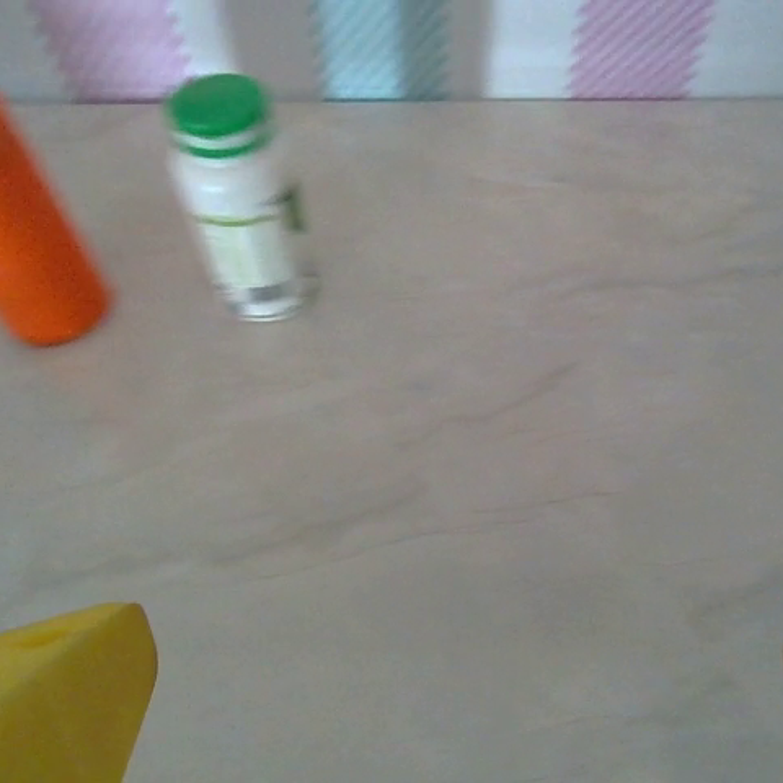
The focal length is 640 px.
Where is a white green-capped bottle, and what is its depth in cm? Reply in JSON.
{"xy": [238, 204], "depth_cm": 26.9}
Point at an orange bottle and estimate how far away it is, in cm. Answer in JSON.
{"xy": [17, 219], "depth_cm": 26.4}
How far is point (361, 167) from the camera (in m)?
0.407
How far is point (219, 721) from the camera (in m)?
0.218
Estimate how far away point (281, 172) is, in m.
0.273
